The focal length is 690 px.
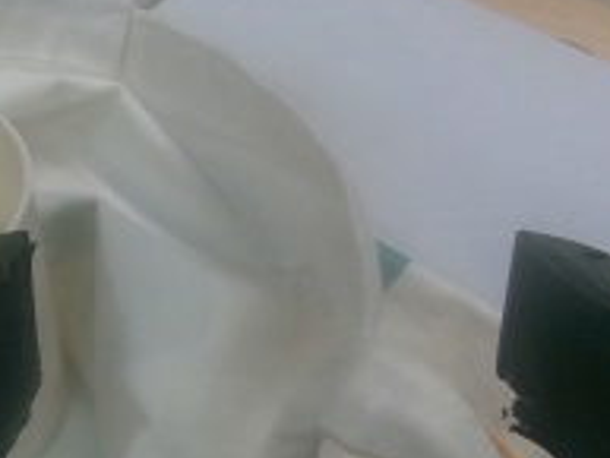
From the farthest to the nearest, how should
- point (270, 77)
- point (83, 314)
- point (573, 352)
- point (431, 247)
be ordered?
point (270, 77) → point (431, 247) → point (83, 314) → point (573, 352)

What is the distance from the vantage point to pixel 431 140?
0.344 metres

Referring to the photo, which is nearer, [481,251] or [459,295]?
[459,295]

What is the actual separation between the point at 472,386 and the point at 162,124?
132mm

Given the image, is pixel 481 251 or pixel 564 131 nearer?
pixel 481 251

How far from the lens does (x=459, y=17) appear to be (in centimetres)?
42.4

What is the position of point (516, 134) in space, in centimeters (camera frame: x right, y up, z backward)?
(10.2, 4.7, -35.7)

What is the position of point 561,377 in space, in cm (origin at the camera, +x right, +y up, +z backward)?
(3.1, -1.9, -9.0)

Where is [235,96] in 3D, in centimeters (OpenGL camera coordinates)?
(-2.2, 4.0, -20.8)

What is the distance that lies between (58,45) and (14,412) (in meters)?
0.182

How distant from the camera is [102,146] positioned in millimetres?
225

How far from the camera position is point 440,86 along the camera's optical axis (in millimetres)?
375

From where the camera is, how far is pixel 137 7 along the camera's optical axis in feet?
0.739

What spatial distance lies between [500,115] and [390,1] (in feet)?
0.360

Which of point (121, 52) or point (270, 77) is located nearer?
point (121, 52)

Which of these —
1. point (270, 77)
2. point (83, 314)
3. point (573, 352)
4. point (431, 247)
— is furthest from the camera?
point (270, 77)

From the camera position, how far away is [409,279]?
24.9 centimetres

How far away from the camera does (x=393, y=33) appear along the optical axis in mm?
402

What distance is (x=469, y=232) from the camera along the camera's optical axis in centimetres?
30.7

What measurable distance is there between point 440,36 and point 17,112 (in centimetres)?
26.4

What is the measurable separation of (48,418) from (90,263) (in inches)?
1.94

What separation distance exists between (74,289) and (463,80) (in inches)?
9.82

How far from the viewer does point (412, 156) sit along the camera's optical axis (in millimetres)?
335
